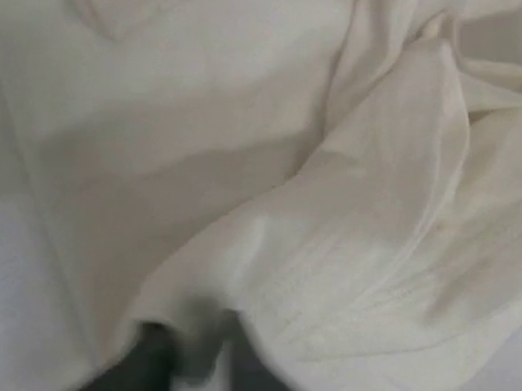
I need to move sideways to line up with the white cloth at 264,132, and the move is 0.8 inches to the right.
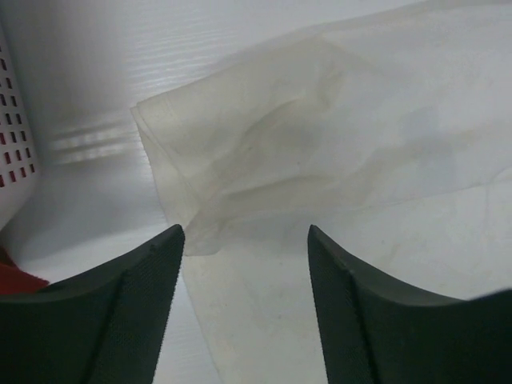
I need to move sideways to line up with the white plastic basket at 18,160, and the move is 5.2 inches to the left.
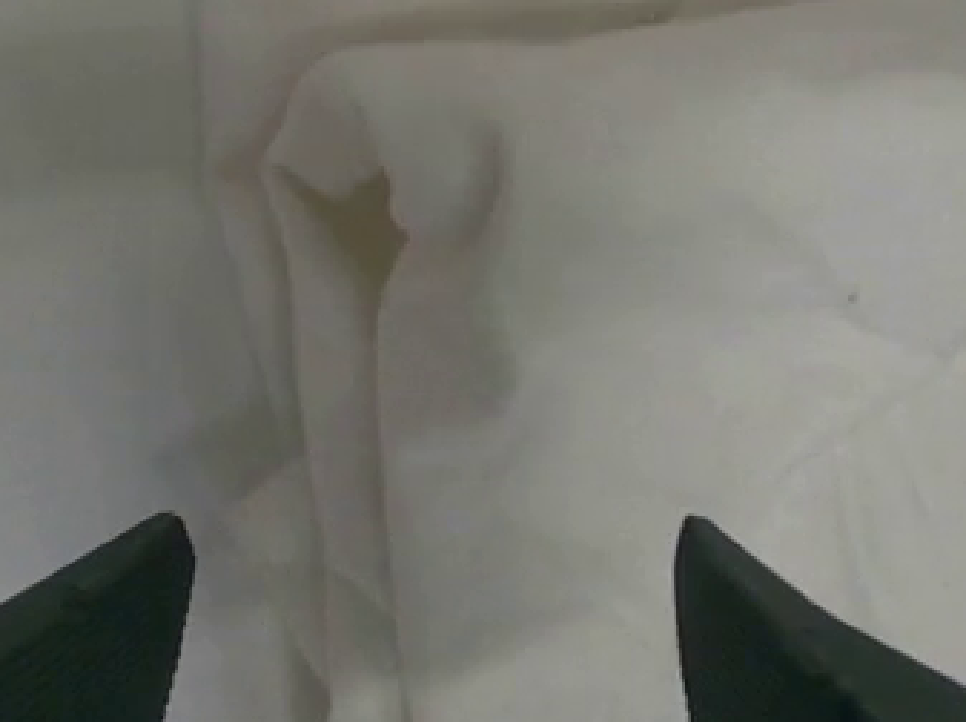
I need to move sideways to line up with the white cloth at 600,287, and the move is 1.1 inches to the right.
